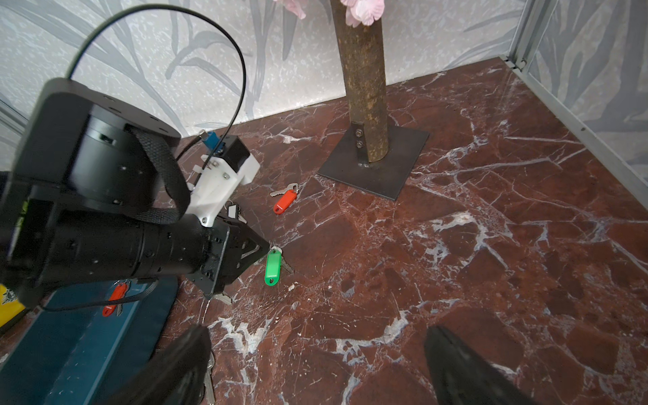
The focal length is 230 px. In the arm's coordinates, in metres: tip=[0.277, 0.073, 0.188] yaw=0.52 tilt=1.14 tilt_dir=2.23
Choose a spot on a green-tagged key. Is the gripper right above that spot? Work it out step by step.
Green-tagged key: pixel (272, 267)
Where the gripper would land: (368, 368)
Offset right in the picture ≈ -0.120 m
Offset up in the picture ≈ 0.111 m
Picture right, in the arm's axes = (cos(yaw), sin(yaw)) = (cos(0.52), sin(0.52)) = (0.868, 0.497)
Picture up, in the arm's axes = (-sin(yaw), cos(yaw)) = (-0.497, 0.868)
Move = offset right × picture right + offset up × picture up = -0.120 × (0.868, 0.497) + 0.111 × (-0.497, 0.868) = (-0.159, 0.037) m
Goal = tip + move = (0.277, 0.073) + (-0.159, 0.037) = (0.118, 0.110) m
Distance to move = √((-0.159)² + 0.037²) = 0.163 m
Lined up (within 0.02 m)? 0.163 ≥ 0.02, so no
